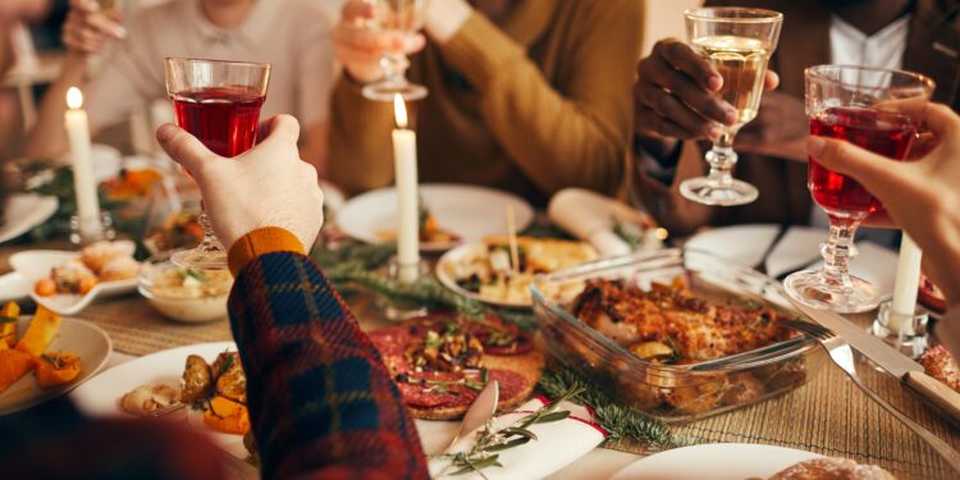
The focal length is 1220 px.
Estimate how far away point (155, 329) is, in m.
1.16
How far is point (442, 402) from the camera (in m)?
1.00
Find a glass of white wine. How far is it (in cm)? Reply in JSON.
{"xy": [739, 90], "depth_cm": 104.5}
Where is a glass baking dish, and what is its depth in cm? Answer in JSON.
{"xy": [688, 378], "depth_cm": 95.4}
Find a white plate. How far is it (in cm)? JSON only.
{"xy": [795, 252], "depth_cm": 133.0}
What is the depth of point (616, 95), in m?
1.75
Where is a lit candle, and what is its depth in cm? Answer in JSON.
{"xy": [406, 195], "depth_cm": 122.8}
